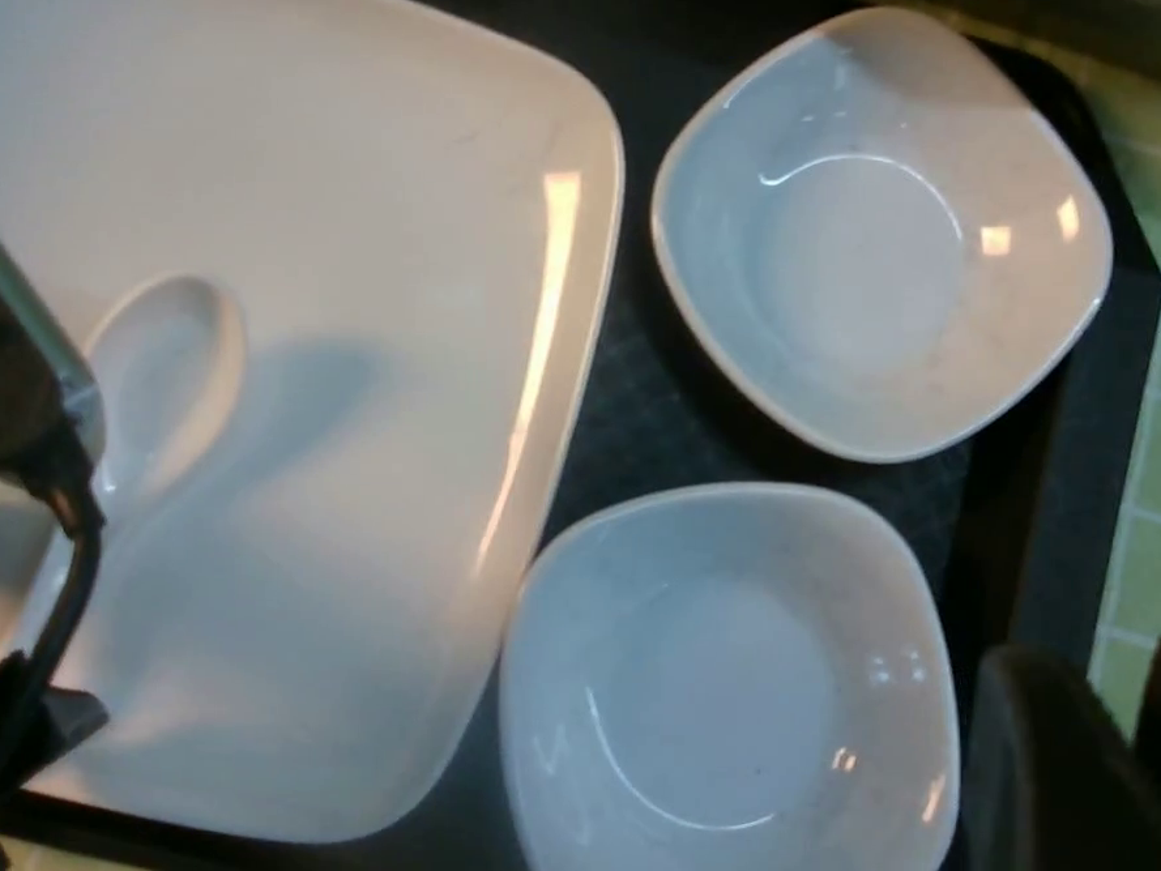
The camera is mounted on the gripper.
The small white dish at column 882, row 233 — how wide is it in reality (centimetres)?
Answer:
12.7
Estimate how far the small white dish at column 882, row 233 lies from the spoon at column 167, row 340 in the physical scene. [centimetres]
Answer:
21.7
